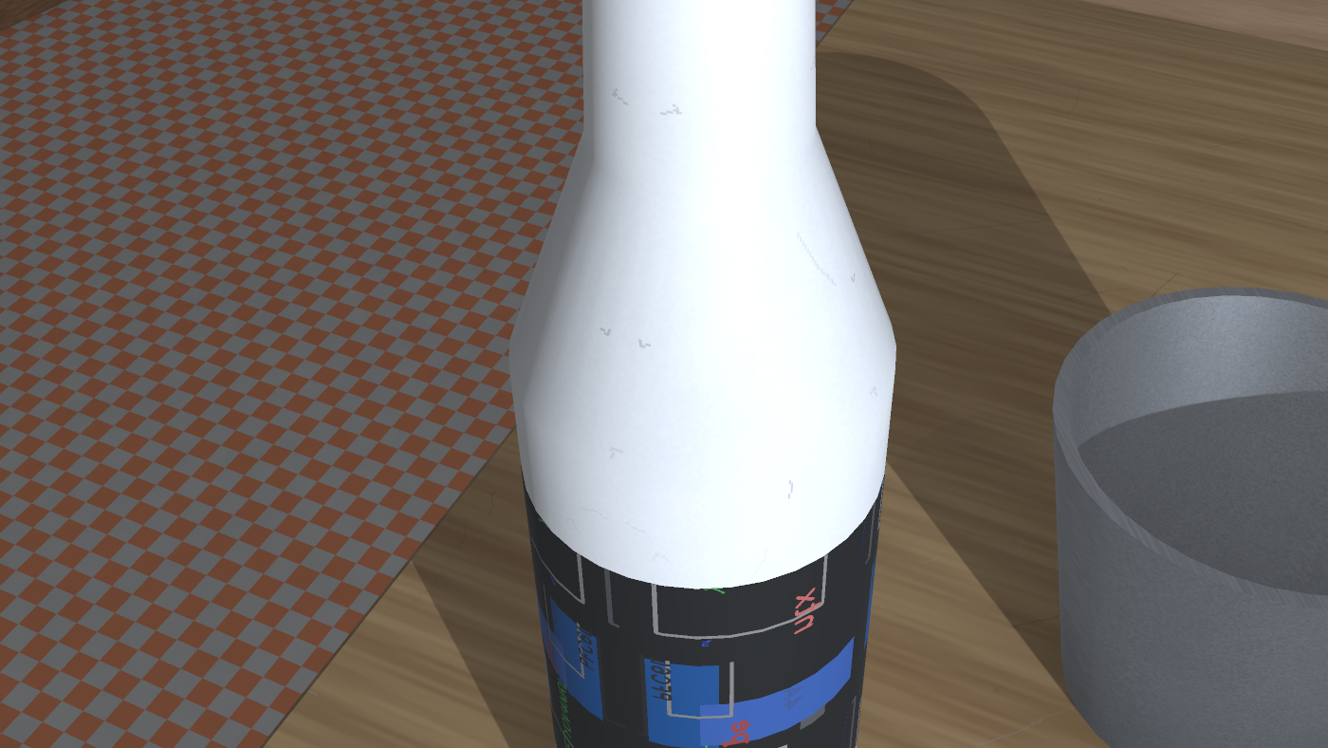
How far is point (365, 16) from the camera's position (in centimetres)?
241.0

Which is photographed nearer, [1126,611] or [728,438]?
[728,438]

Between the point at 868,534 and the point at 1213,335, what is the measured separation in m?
0.132

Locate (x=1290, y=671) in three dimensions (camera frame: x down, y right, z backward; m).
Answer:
(0.056, 0.118, -0.291)

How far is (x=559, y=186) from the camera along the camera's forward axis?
6.771ft

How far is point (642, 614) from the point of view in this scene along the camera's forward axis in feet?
0.788

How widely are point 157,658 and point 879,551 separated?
1.262 metres

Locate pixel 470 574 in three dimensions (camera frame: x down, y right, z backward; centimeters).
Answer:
(5.0, -4.8, -38.6)

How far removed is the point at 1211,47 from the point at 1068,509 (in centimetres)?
31.4

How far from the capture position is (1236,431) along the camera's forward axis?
35.4cm

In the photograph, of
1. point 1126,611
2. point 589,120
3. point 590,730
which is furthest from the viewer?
point 1126,611

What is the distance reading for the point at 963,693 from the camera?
35.6 centimetres

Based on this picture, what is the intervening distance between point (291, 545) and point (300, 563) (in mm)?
28

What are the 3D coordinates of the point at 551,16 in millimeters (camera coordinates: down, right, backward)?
(-553, -174, -2396)

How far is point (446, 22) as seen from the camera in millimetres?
2391

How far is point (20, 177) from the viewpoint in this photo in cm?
210.9

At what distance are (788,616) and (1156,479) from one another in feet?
0.501

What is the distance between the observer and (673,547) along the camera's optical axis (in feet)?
0.747

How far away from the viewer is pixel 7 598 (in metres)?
1.563

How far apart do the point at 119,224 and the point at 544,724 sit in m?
1.828

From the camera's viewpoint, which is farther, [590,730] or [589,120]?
[590,730]

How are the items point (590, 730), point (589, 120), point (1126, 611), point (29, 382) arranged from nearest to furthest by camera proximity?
point (589, 120)
point (590, 730)
point (1126, 611)
point (29, 382)

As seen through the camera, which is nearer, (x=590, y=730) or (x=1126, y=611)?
(x=590, y=730)
